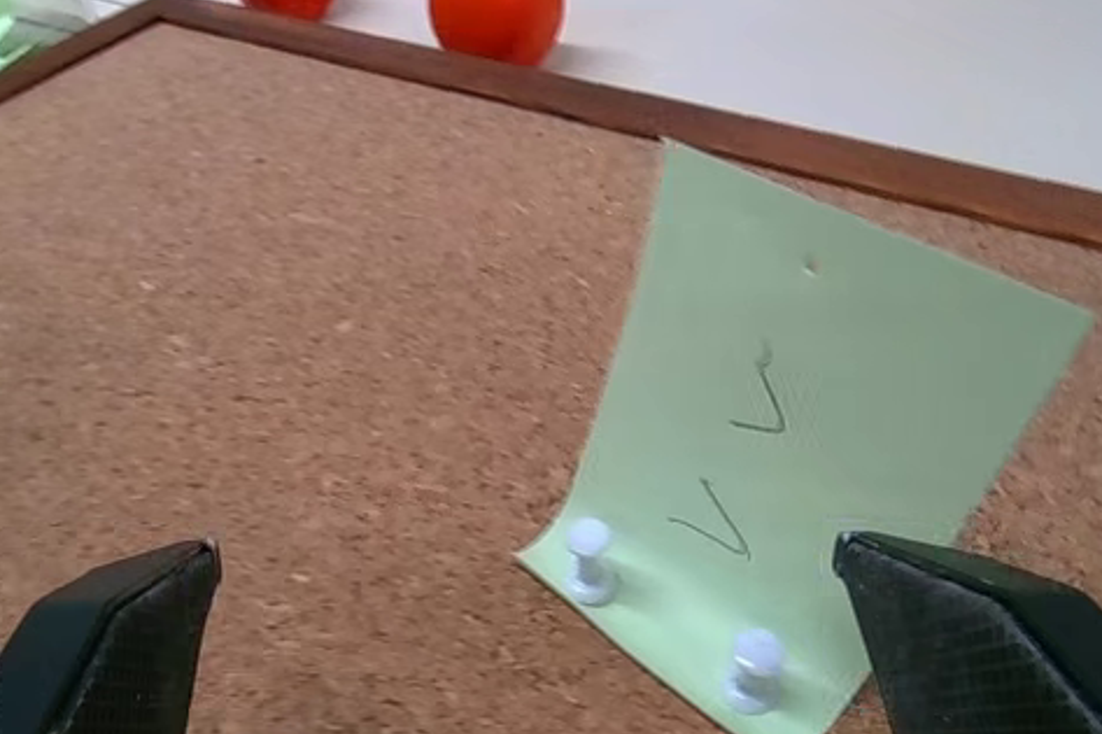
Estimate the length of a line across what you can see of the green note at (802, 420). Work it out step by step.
Real size ~ 6.4 cm
Edge pixels: (689, 699), (881, 229)
Size in the image = sqrt((881 - 689)**2 + (699 - 229)**2) = 508 px
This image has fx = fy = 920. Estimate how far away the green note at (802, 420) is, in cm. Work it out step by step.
Depth = focal length * real size / size in the image = 920 * 6.4 / 508 = 11.6 cm
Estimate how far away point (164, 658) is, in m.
0.09
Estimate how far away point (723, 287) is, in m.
0.11
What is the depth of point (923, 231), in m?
0.19
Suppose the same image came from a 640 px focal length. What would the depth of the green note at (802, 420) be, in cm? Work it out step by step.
Depth = focal length * real size / size in the image = 640 * 6.4 / 508 = 8.1 cm
